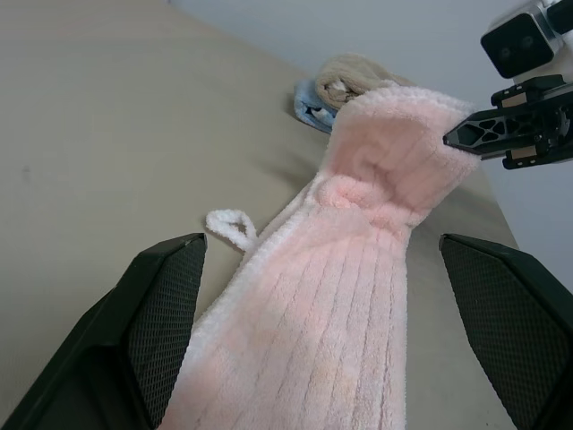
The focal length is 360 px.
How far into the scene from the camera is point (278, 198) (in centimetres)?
28.0

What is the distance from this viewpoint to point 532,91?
241 mm

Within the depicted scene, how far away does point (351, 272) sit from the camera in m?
0.23

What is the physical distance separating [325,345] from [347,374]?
0.02 m

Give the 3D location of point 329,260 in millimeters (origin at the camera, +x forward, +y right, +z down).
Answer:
(232, 27, 29)

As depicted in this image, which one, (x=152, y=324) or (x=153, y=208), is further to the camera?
(x=153, y=208)

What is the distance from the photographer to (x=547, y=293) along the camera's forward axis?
0.07m

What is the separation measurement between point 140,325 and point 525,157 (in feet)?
0.88

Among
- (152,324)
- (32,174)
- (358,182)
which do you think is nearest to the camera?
(152,324)

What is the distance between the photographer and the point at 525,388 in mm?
67

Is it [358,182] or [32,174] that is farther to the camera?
[358,182]

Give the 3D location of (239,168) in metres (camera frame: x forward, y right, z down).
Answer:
(0.295, -0.041, -0.039)

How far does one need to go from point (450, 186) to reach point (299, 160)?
0.15 meters

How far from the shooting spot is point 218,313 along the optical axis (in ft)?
0.57

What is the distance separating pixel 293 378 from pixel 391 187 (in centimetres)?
16.3

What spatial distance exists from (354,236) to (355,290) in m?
0.05

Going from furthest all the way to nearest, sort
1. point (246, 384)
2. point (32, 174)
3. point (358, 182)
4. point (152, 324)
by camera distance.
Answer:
point (358, 182) → point (32, 174) → point (246, 384) → point (152, 324)

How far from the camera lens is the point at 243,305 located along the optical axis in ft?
0.60

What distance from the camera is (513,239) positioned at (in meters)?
0.40

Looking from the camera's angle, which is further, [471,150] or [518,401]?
[471,150]

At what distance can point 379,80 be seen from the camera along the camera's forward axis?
433mm

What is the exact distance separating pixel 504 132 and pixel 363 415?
197mm

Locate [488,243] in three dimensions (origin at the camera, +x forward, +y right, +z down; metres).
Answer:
(0.088, 0.050, 0.007)
